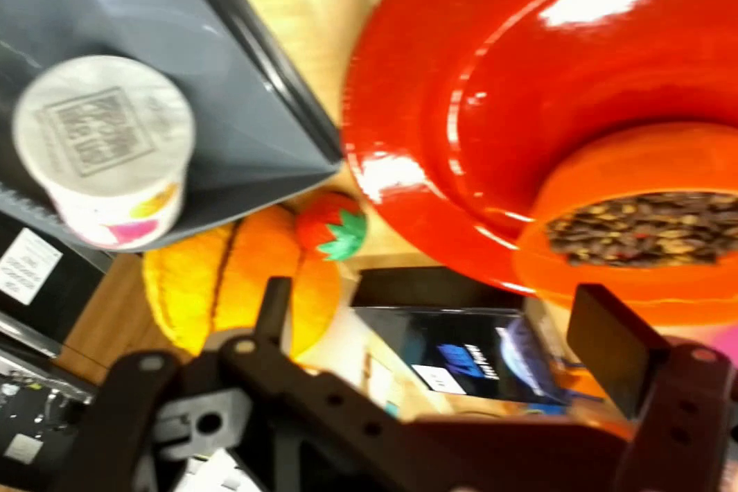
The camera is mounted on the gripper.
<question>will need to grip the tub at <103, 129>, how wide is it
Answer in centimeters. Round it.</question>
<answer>8 centimeters.</answer>
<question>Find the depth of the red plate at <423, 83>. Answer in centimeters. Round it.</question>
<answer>22 centimeters.</answer>
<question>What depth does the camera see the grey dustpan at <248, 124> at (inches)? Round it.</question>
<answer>11 inches.</answer>
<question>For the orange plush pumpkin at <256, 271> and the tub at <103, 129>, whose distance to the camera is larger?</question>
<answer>The orange plush pumpkin.</answer>
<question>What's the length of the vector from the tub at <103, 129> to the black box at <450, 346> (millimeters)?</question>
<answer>288 millimeters.</answer>
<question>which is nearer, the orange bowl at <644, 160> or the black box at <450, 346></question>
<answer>The orange bowl.</answer>
